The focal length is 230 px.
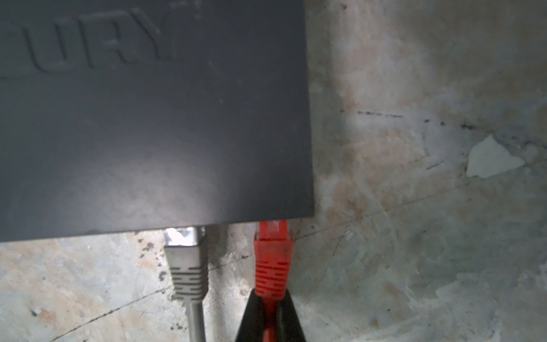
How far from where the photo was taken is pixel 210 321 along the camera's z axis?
4.10 inches

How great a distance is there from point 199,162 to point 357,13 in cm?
7.0

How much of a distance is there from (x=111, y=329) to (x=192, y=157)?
0.099 m

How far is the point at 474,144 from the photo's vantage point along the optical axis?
3.41 inches

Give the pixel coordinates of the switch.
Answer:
[112, 112]

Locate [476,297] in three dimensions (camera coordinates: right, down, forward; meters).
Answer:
(0.089, 0.052, 0.101)

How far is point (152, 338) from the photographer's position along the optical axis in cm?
10.7

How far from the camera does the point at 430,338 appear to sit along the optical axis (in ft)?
0.346

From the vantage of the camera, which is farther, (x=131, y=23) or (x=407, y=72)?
(x=407, y=72)

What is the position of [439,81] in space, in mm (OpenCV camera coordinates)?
(59, -30, 82)

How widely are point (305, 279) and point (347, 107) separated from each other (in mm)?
69

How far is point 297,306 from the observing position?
0.335 ft

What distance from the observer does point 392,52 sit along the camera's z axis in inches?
3.14

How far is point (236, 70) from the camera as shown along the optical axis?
0.063 meters

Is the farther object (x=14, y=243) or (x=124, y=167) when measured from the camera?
(x=14, y=243)

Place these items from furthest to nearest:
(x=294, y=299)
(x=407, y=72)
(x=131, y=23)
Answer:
(x=294, y=299), (x=407, y=72), (x=131, y=23)

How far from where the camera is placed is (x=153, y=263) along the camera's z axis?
9.8 centimetres

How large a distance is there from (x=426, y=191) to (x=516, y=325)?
0.077m
